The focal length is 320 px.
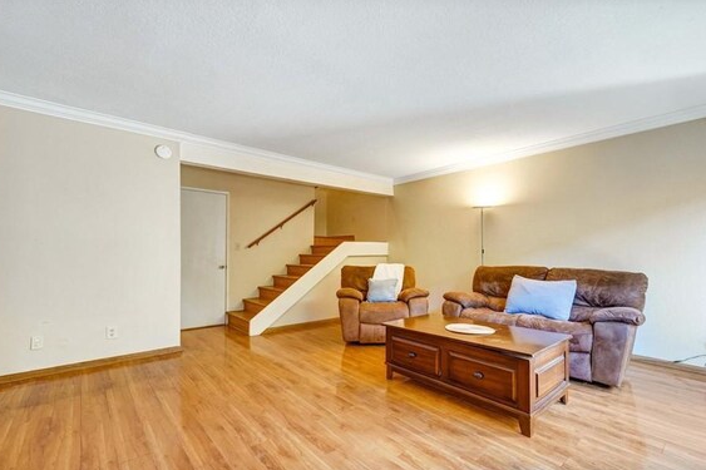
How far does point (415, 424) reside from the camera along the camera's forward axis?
2020mm

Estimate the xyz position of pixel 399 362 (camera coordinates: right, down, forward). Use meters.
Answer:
(0.39, 1.07, 2.67)

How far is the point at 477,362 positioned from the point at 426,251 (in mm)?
3164

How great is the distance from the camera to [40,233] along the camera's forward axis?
2.93 metres

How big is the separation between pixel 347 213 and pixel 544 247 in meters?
4.05

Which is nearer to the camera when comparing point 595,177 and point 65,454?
point 65,454

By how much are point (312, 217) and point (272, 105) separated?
3.32m

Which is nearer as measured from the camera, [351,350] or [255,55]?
[255,55]

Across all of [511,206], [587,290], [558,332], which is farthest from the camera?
[511,206]

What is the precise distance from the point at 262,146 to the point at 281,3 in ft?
7.85

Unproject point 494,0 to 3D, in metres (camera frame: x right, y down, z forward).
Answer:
(0.73, -1.20, 1.67)

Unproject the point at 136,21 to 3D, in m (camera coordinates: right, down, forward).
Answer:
(-1.22, -1.20, 1.91)

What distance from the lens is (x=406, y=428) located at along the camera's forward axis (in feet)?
6.48

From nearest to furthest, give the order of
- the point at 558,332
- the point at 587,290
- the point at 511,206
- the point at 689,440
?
1. the point at 689,440
2. the point at 558,332
3. the point at 587,290
4. the point at 511,206

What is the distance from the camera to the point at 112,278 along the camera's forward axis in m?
3.23

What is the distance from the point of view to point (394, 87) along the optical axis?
8.42 feet

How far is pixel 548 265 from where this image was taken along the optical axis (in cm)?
377

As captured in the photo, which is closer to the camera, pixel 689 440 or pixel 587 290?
pixel 689 440

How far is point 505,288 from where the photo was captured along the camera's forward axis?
3671mm

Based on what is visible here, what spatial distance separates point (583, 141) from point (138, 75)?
4.27 m

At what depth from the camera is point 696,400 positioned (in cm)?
224

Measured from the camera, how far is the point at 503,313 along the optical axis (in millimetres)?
3141

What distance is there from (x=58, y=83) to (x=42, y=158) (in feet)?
2.48
